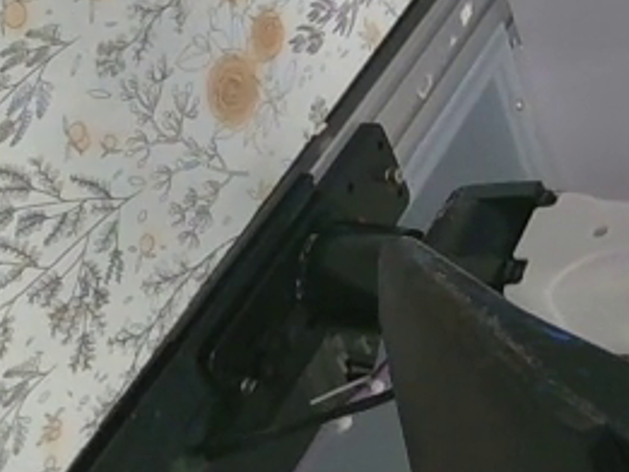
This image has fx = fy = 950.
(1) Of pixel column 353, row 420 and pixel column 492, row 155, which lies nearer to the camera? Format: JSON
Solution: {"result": "pixel column 353, row 420"}
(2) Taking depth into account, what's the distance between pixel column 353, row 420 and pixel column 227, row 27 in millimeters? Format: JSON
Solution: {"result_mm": 269}
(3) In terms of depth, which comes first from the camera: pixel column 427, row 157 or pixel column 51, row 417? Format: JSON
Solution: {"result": "pixel column 51, row 417"}
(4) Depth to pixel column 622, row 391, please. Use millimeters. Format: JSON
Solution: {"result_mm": 90}
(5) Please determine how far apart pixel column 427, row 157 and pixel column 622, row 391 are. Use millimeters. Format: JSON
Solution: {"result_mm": 577}
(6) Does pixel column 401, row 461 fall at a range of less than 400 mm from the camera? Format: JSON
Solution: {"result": false}
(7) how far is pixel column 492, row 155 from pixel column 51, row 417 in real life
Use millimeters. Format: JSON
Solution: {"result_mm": 433}
